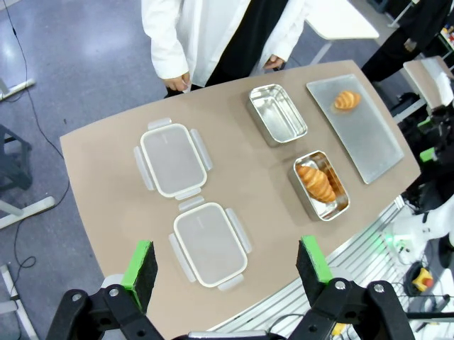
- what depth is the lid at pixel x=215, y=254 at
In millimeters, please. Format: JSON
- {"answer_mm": 590}
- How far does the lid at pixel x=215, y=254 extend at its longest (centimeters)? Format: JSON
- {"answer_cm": 19.1}
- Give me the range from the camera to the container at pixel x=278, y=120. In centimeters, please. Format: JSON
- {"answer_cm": 76.7}
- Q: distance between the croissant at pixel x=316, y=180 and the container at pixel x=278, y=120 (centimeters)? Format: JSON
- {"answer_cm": 22.2}
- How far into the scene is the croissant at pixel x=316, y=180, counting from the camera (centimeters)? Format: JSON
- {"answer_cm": 68.0}
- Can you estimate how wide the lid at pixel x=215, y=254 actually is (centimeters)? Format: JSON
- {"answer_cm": 13.1}
